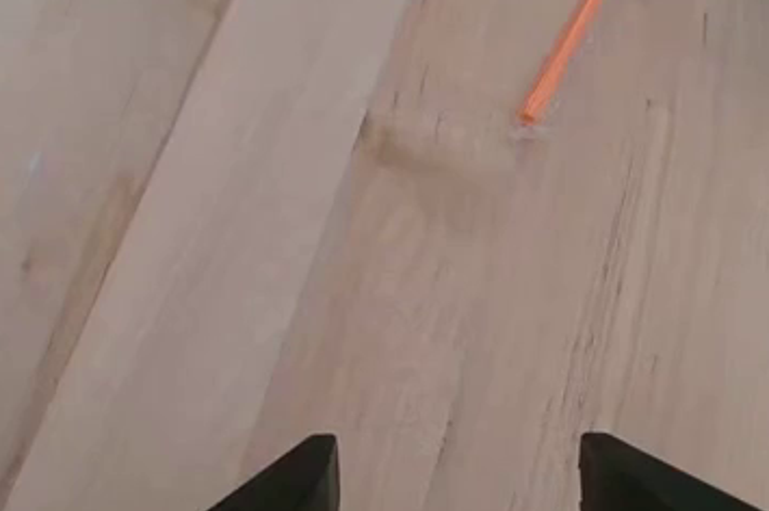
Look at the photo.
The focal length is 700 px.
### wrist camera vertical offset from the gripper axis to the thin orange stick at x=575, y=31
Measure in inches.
3.0 in up.

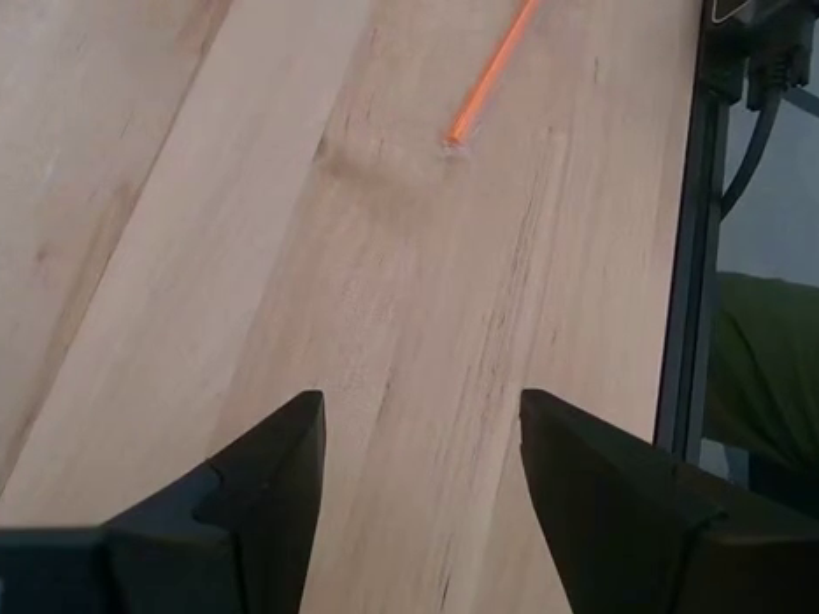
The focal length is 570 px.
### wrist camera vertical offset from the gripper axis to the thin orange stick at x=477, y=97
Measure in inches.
2.4 in up.

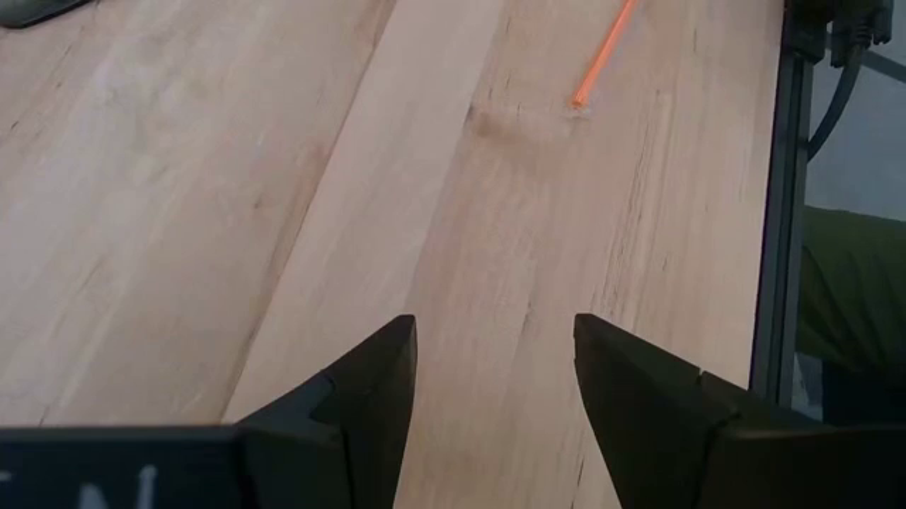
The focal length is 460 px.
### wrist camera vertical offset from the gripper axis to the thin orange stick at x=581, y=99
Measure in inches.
2.1 in up.

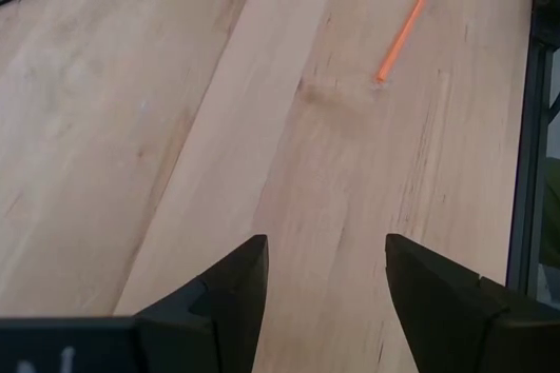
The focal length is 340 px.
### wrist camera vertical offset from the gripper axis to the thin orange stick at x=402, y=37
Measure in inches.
3.0 in up.

